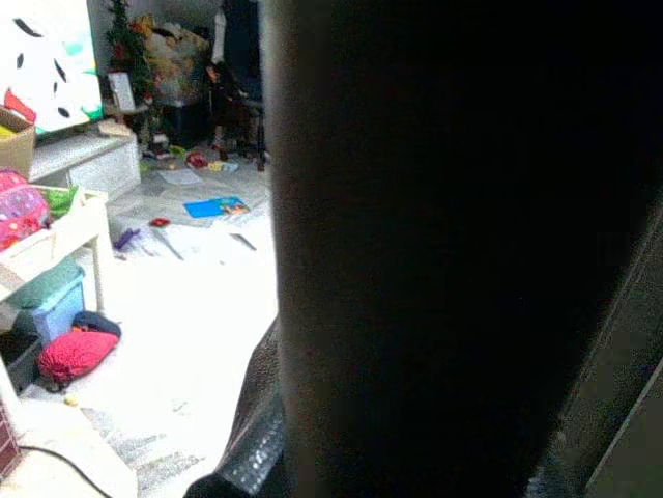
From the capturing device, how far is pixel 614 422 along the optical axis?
0.50 m

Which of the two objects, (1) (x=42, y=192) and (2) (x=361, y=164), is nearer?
(2) (x=361, y=164)

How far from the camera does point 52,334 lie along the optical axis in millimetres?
1074

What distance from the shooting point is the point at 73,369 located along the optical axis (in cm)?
101.1

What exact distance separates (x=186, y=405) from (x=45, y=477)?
28.7 centimetres

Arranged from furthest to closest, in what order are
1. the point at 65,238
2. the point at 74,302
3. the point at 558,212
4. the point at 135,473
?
the point at 74,302 > the point at 65,238 > the point at 135,473 > the point at 558,212

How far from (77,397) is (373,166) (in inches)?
46.40

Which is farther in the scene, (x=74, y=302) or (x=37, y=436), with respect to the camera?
(x=74, y=302)

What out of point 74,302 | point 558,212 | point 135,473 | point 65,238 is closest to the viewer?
point 558,212

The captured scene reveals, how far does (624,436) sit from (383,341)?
593 millimetres

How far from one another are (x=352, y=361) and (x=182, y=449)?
992mm

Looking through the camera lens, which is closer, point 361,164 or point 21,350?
point 361,164

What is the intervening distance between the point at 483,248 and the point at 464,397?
23mm

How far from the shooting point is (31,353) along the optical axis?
1005mm

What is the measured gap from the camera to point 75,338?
107.5 cm

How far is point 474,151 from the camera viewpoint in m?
0.05

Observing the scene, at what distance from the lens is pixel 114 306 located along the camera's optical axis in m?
1.23

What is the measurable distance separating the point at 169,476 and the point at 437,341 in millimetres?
970

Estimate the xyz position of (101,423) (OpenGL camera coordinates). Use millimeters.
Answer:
(-514, -402, -938)

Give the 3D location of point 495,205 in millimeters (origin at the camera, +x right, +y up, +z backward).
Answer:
(21, 5, -54)

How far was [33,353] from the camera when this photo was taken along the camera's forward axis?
1.01 meters

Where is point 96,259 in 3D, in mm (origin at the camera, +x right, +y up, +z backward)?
(-631, -44, -1132)

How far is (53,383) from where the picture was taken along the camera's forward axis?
1.02 m
